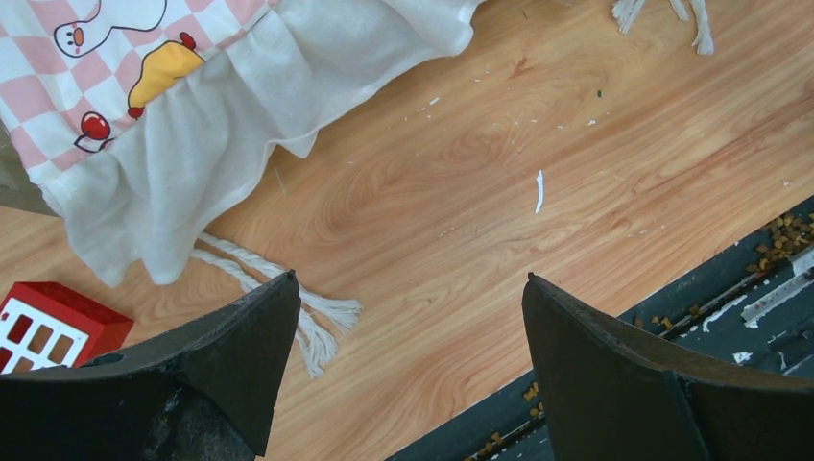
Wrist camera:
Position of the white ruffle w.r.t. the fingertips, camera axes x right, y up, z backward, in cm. [-4.7, 11.4, -7.0]
